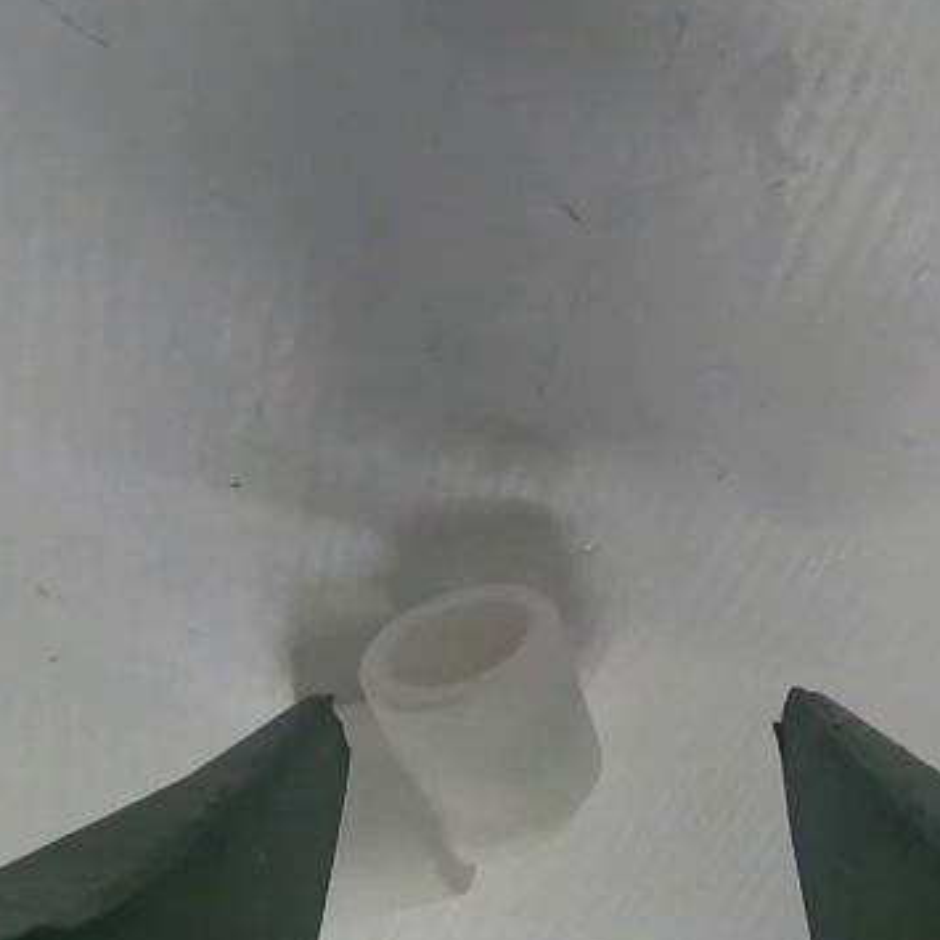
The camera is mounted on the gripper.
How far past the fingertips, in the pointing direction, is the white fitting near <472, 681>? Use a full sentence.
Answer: Ignoring sideways offset, the white fitting near <472, 681> is ahead of the fingertips along the gripper's axis by 7 mm.
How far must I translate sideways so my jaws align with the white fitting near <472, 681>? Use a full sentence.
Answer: Compared with the fingertips, the white fitting near <472, 681> sits off to the side by 14 mm left.
